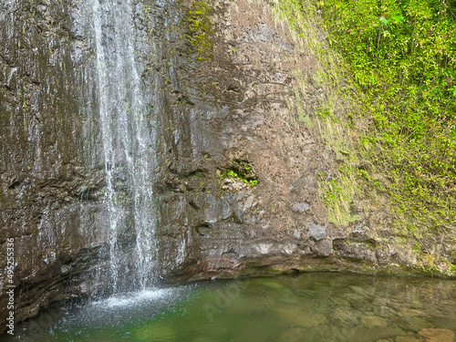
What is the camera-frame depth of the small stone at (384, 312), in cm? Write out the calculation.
Edges: (374, 309), (396, 314)
Actual size parallel to the image plane ≈ 27.6 cm
Apparent size = √((396 − 374)² + (314 − 309)²) = 23 px
Focal length ≈ 330 px
Depth = focal length × actual size / apparent size = 330 × 27.6 / 23 = 396.0 cm
